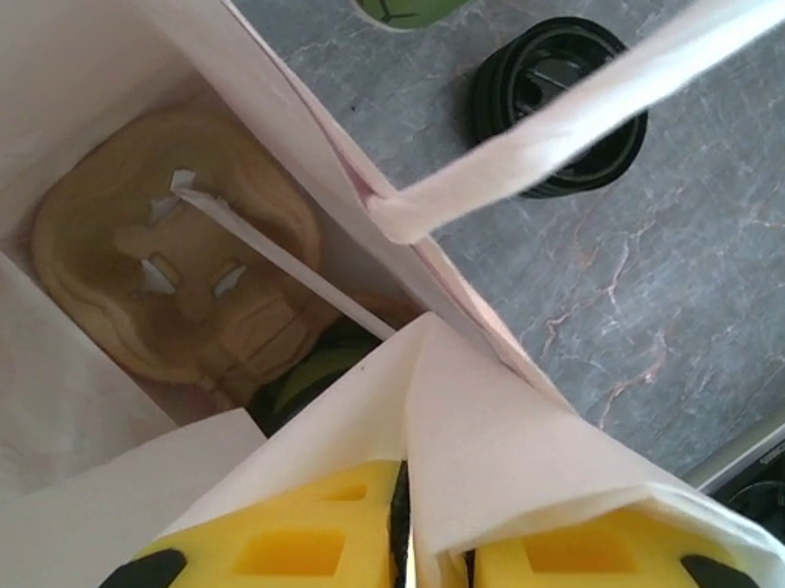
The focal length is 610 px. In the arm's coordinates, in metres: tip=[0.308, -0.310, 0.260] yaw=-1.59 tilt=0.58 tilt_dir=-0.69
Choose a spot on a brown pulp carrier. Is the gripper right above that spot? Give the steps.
Brown pulp carrier: pixel (183, 268)
Where the gripper would land: (269, 331)
Error right in the image ≈ -0.039 m
Error up in the image ≈ 0.031 m
Image right, in the arm's axes = (cos(yaw), sin(yaw)) = (cos(-1.59), sin(-1.59)) = (-0.019, -1.000)
Image up, in the arm's axes = (-sin(yaw), cos(yaw)) = (1.000, -0.019)
Move = error right × image right + error up × image up = -0.039 × (-0.019, -1.000) + 0.031 × (1.000, -0.019) = (0.032, 0.038) m
Goal = tip + move = (0.308, -0.310) + (0.032, 0.038) = (0.340, -0.272) m
Length of the move = √(0.032² + 0.038²) = 0.050 m
Lined up (within 0.02 m)? 0.050 ≥ 0.02, so no
